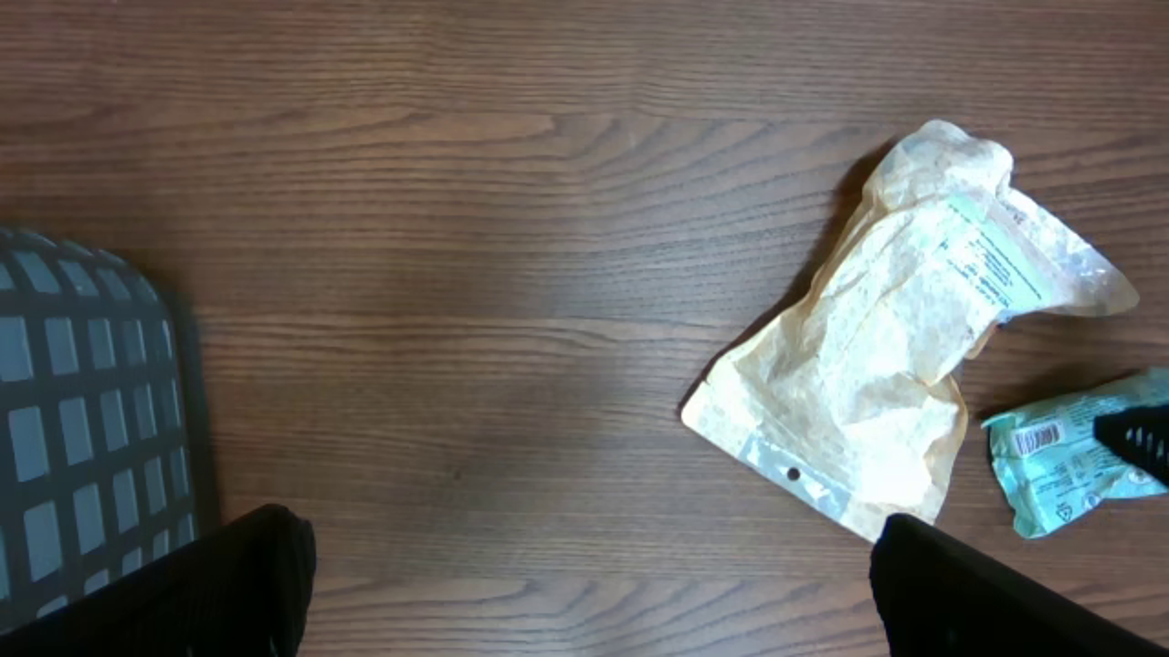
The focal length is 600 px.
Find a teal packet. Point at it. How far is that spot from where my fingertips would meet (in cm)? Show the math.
Where the fingertips would meet: pixel (581, 539), depth: about 9.5 cm
Teal packet: pixel (1062, 473), depth: about 34.2 cm
Ahead = object depth - fingertip depth = 34.2 - 9.5 = 24.7 cm
Right of the fingertips: about 27.8 cm
Down from the fingertips: about 5.0 cm
Total distance = sqrt(ahead^2 + right^2 + down^2) = sqrt(24.7^2 + 27.8^2 + 5.0^2) = 37.5 cm
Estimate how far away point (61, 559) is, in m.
0.219
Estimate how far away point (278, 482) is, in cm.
36.2
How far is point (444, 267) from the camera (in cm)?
36.0
